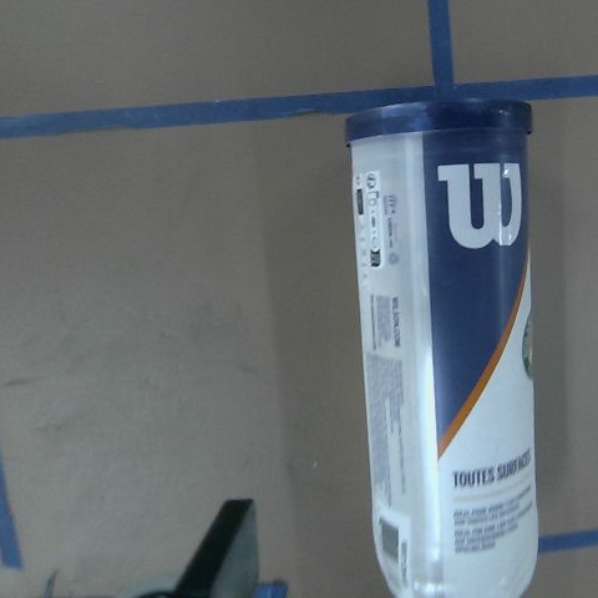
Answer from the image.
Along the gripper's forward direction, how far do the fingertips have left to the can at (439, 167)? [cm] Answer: 5.7
